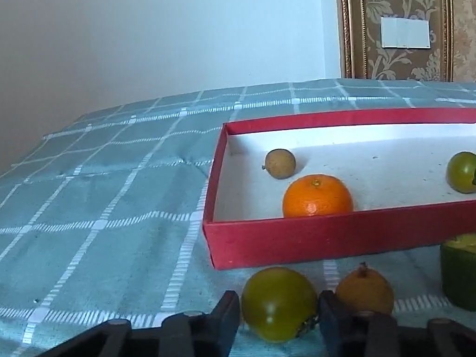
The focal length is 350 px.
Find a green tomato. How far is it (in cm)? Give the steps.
Pixel: (278, 298)
Edge pixels: (254, 330), (300, 274)
Apparent size = √((300 - 254)² + (330 - 274)²) = 72 px
True size ≈ 3.2 cm
Depth = focal length · true size / apparent size = 350 · 3.2 / 72 = 15.6 cm
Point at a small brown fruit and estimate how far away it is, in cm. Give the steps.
Pixel: (280, 162)
Edge pixels: (265, 160), (295, 167)
Apparent size = √((295 - 265)² + (167 - 160)²) = 31 px
True size ≈ 2.6 cm
Depth = focal length · true size / apparent size = 350 · 2.6 / 31 = 29.4 cm
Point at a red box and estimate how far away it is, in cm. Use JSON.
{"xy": [247, 232], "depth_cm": 18.7}
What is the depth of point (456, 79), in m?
1.039
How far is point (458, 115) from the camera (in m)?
0.353
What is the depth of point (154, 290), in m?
0.191
